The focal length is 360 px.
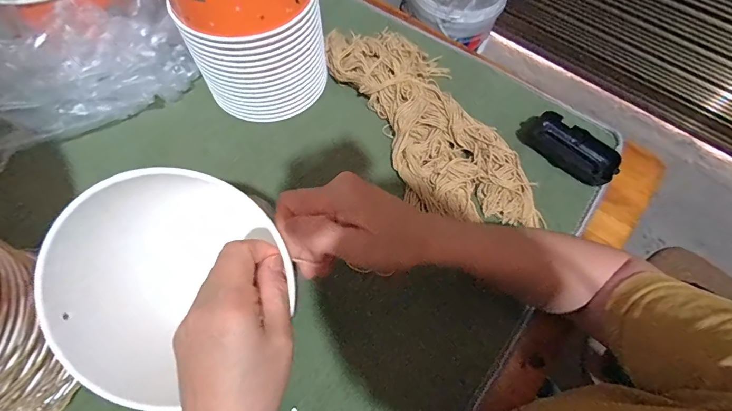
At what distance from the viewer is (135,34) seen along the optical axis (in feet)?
1.417

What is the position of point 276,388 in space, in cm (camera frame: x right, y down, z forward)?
(-5.3, 10.8, 21.2)

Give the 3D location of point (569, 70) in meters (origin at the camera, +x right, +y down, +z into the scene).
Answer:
(0.844, -0.560, 1.492)

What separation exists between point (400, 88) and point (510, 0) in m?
1.311

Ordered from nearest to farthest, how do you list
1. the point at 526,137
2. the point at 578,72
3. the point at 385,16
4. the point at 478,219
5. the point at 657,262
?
1. the point at 478,219
2. the point at 526,137
3. the point at 385,16
4. the point at 657,262
5. the point at 578,72

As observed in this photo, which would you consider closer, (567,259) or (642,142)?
(567,259)

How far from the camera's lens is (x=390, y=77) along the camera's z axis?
473 mm

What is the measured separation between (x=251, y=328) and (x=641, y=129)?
1.581 m

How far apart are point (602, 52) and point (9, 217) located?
175.0 cm

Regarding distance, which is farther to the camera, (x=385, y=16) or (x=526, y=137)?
(x=385, y=16)

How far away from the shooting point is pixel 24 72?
1.328 feet

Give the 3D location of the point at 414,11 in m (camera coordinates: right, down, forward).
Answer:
(0.161, -0.638, 1.185)

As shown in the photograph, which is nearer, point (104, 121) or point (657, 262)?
point (104, 121)

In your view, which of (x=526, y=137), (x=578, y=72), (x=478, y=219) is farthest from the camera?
(x=578, y=72)

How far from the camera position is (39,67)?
40.5cm

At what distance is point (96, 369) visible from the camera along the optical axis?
0.783 ft

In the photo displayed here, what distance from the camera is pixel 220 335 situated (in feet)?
0.661

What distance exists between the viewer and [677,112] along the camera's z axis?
1333 millimetres

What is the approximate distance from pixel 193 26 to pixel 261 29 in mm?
73

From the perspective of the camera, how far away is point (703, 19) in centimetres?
110.2

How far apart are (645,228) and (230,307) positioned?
1389 millimetres

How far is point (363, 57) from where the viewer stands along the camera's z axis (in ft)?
1.584

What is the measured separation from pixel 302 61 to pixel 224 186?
0.280 meters
